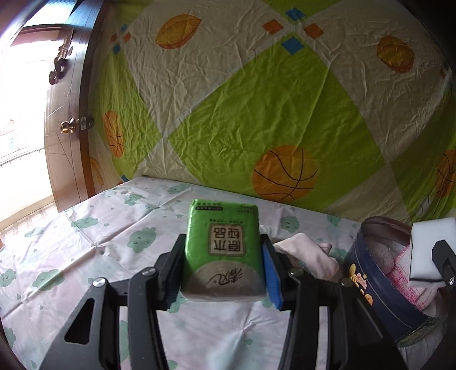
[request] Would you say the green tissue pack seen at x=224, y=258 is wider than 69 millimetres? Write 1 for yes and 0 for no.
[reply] 0
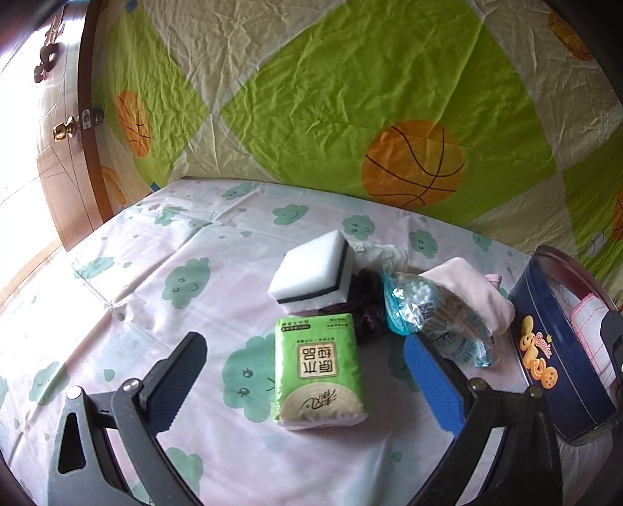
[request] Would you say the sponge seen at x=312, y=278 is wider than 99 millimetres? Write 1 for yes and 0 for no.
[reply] 0
